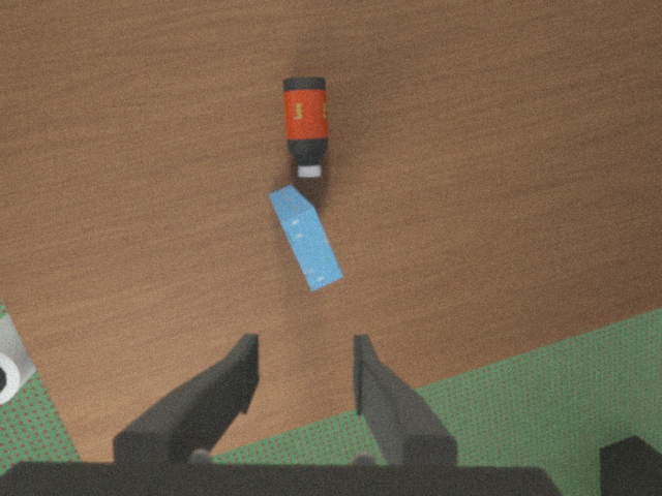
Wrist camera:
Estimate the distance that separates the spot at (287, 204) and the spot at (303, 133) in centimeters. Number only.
11.0
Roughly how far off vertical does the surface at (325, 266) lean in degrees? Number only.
90
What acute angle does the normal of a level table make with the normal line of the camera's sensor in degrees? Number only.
19
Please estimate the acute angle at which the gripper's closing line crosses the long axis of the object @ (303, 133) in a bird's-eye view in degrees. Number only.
87
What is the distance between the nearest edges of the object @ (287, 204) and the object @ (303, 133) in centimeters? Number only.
1.6
